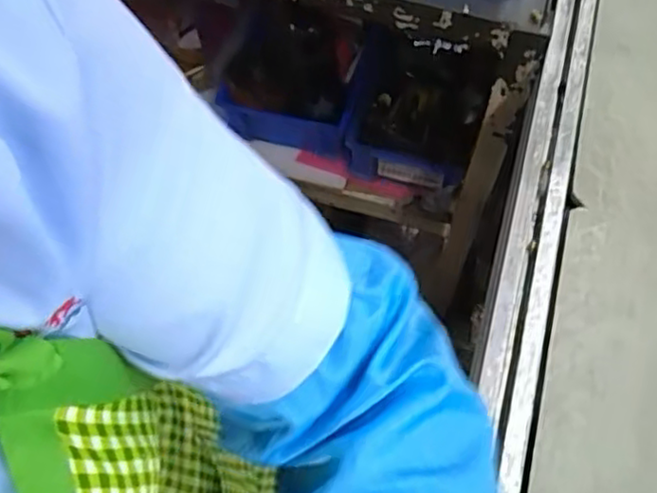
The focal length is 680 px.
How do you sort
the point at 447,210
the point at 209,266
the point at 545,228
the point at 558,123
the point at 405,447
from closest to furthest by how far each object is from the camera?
the point at 209,266 → the point at 405,447 → the point at 545,228 → the point at 558,123 → the point at 447,210

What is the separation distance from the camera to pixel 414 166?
970 mm

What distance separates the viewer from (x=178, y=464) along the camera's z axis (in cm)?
47.6

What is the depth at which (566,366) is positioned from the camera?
19.52 inches

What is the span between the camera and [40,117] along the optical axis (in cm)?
18.4

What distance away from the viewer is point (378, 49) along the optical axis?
3.610 ft

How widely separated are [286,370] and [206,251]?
0.063 metres

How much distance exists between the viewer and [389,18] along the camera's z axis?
66.5 cm

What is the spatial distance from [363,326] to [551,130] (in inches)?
15.45

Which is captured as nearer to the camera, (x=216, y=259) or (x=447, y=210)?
(x=216, y=259)

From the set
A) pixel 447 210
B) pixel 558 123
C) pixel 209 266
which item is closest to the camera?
pixel 209 266

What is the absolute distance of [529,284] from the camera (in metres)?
0.532

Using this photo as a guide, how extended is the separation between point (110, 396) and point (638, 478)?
356 millimetres

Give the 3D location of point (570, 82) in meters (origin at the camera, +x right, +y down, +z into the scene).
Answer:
(0.229, -0.156, 0.618)

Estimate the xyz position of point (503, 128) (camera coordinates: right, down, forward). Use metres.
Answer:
(0.199, -0.134, 0.750)

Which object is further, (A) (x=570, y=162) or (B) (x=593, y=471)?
(A) (x=570, y=162)

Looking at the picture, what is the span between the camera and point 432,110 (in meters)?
1.133

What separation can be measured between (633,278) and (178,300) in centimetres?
40.6

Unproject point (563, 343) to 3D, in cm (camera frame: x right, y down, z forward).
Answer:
(17.6, 7.2, 50.5)

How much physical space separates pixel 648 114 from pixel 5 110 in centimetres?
56.8

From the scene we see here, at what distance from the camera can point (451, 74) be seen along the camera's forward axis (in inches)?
41.99

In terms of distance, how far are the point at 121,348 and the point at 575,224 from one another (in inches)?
15.83

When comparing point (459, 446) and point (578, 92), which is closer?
point (459, 446)
